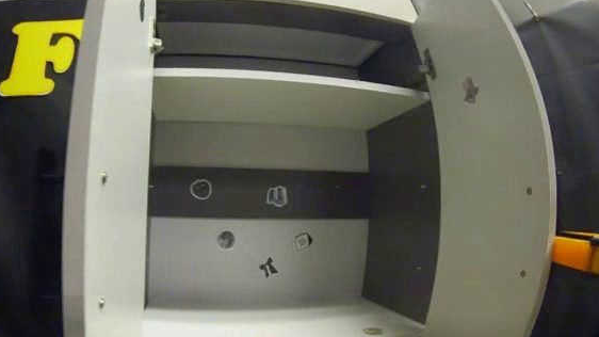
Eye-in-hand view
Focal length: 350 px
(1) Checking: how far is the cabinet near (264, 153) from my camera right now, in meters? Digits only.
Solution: 0.751
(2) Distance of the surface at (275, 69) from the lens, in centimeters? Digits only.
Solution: 77.9
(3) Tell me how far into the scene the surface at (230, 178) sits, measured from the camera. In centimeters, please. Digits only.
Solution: 71.9
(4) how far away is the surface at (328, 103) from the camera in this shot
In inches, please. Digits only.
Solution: 25.1
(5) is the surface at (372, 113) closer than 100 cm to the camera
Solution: Yes.
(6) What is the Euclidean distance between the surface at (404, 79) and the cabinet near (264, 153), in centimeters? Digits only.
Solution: 35.3
